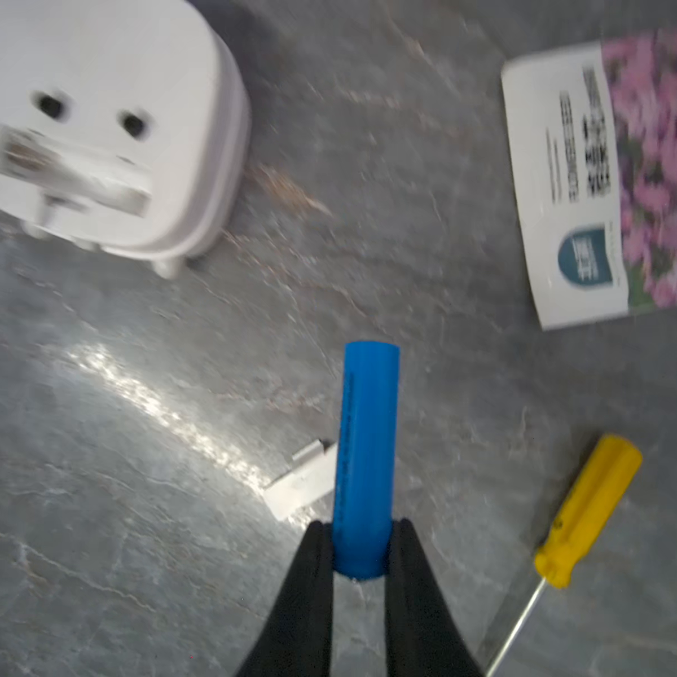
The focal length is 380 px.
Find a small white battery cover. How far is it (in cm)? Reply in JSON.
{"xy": [301, 486], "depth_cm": 18.2}
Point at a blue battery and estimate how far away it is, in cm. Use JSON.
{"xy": [366, 452], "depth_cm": 8.8}
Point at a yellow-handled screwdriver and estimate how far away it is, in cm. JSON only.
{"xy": [589, 509], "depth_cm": 16.7}
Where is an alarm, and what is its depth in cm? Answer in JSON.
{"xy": [104, 128], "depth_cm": 13.7}
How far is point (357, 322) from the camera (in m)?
0.179
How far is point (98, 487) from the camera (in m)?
0.183
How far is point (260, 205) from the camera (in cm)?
17.6
